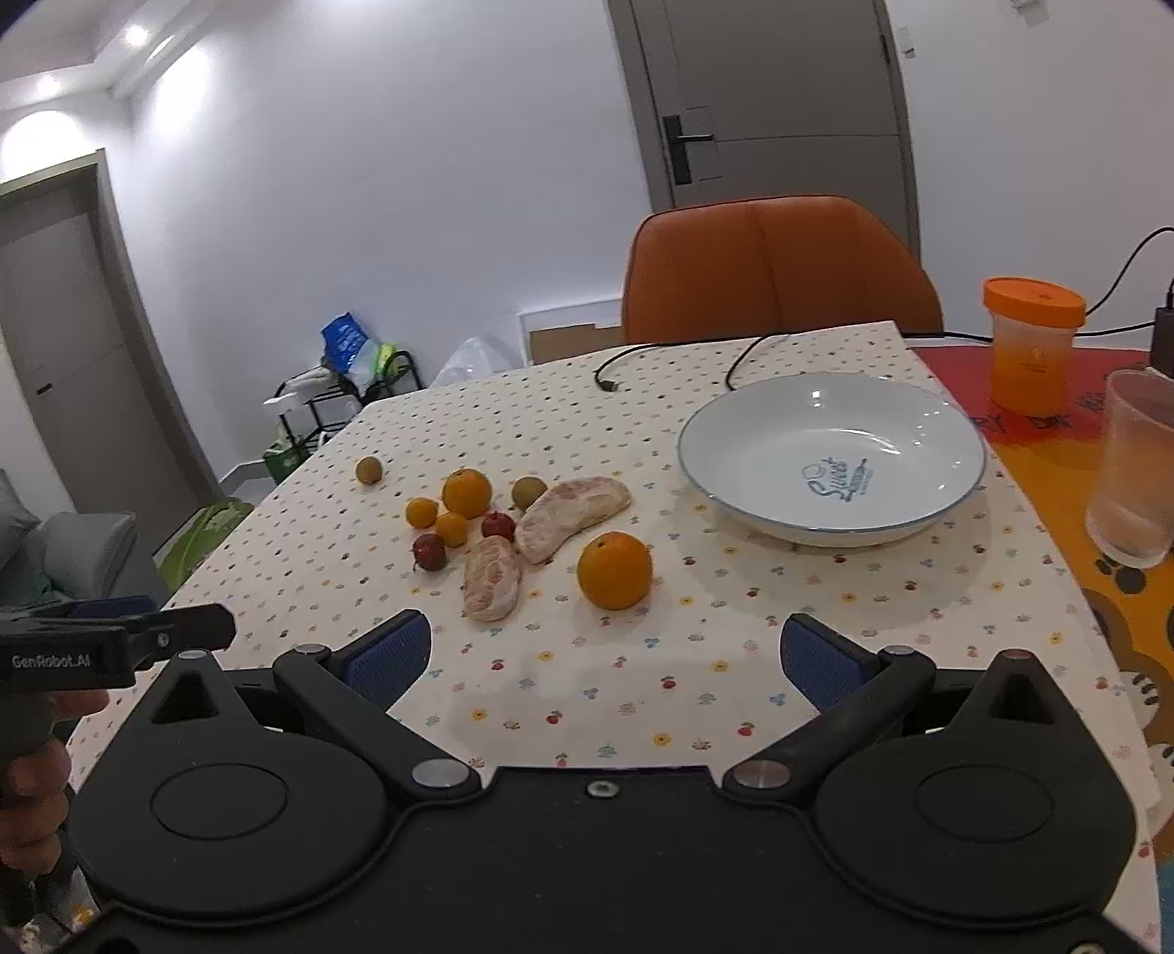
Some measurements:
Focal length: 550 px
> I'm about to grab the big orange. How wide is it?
4.1cm
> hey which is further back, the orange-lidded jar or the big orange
the orange-lidded jar
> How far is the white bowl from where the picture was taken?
40.6cm
